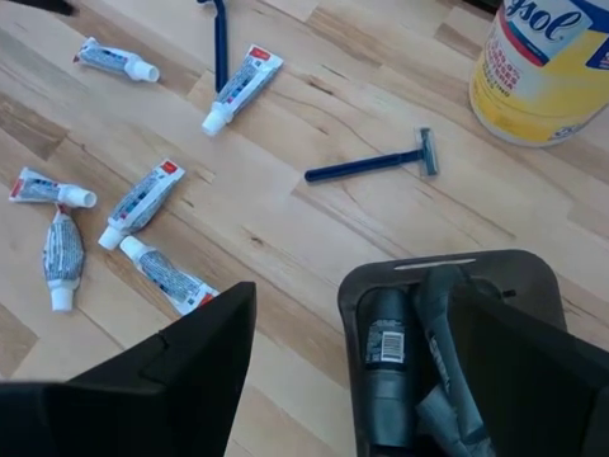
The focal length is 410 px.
[request] Determine whether the spot at 308,119 or the spot at 80,47 is closer to the camera.
[reply] The spot at 308,119.
[request] At what distance from the camera does the spot at 499,70 appear?
[reply] About 29.0 cm.
[request] I'd like the distance from the camera to the spot at 174,425.
[reply] About 6.1 cm.
[request] How far away does the spot at 428,197 sit from the point where this was shot?
[reply] About 35.4 cm.
[request] The spot at 400,216 is how far from the camera?
[reply] About 35.4 cm.
